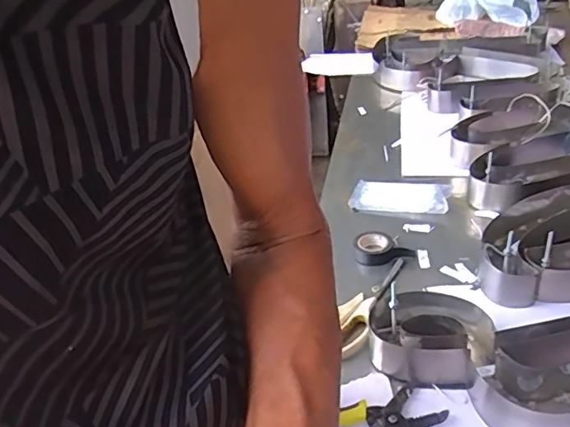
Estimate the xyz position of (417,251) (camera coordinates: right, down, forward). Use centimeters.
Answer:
(19.2, 5.4, 74.8)

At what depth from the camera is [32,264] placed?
19.6 cm

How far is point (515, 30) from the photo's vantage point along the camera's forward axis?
5.114 feet

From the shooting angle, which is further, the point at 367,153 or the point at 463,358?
the point at 367,153

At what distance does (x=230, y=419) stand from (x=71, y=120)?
189mm

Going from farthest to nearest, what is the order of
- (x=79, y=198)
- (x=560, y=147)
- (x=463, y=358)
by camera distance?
1. (x=560, y=147)
2. (x=463, y=358)
3. (x=79, y=198)

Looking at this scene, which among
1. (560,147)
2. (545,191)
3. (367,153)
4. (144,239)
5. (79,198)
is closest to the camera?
(79,198)

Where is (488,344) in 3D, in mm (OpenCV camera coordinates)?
(225, 145, 570)

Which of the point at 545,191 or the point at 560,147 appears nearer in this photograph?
the point at 545,191

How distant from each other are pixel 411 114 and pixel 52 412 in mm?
1153

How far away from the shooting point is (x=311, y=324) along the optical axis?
1.077ft

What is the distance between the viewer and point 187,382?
29.3 cm

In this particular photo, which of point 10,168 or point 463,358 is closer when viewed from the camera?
point 10,168

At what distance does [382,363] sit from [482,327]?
116mm

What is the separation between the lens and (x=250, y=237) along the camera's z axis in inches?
14.84

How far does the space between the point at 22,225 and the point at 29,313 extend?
0.036m

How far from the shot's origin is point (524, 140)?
96.8 cm

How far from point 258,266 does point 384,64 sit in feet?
3.817

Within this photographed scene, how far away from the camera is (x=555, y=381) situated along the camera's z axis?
20.46 inches

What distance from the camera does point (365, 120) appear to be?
121.9cm

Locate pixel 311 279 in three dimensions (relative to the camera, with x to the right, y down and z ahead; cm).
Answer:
(1.8, 4.3, 34.6)

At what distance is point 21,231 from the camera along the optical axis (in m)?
0.188

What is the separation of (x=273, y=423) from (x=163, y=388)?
62 mm
